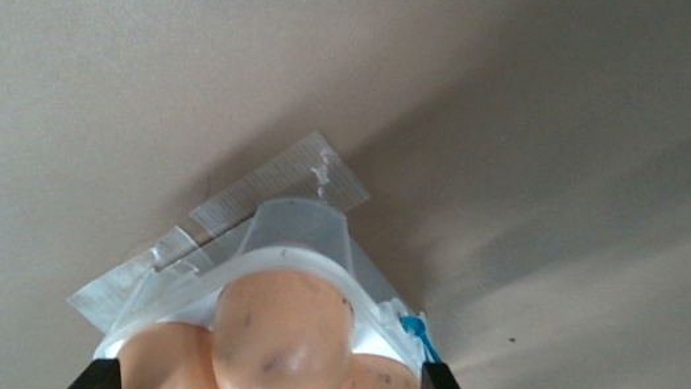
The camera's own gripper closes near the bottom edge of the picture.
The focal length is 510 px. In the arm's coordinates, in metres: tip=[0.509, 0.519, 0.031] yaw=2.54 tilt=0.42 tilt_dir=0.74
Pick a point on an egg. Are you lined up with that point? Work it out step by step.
Egg: at (282, 348)
Going straight down, the gripper lands at: (290, 292)
Gap right in the image ~ 0.006 m
Gap up in the image ~ 0.032 m (measured in the arm's xy plane; from this camera angle, the point appears below the landing spot)
Image right, in the arm's axes = (cos(yaw), sin(yaw)) = (cos(2.54), sin(2.54)) = (-0.824, 0.566)
Image up, in the arm's axes = (-sin(yaw), cos(yaw)) = (-0.566, -0.824)
Move = gap right * image right + gap up * image up = 0.006 * (-0.824, 0.566) + 0.032 * (-0.566, -0.824) = (-0.023, -0.023) m
Target = tip + move = (0.509, 0.519) + (-0.023, -0.023) = (0.486, 0.496) m
Distance to move = sqrt((-0.023)**2 + (-0.023)**2) = 0.033 m
Lined up (within 0.02 m)? 0.033 >= 0.02, so no
